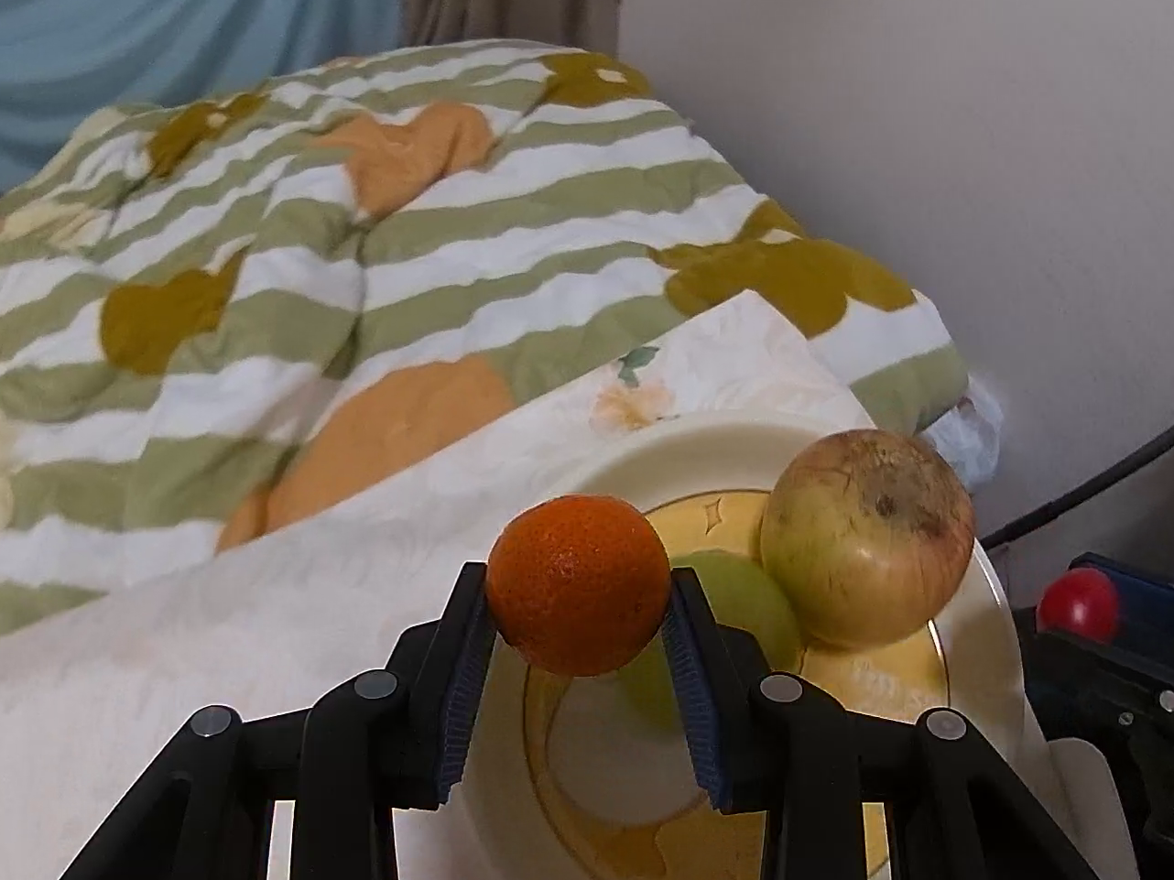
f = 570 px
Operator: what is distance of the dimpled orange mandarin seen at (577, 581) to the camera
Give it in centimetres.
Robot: 9.6
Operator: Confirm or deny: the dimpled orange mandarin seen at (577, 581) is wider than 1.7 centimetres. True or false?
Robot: True
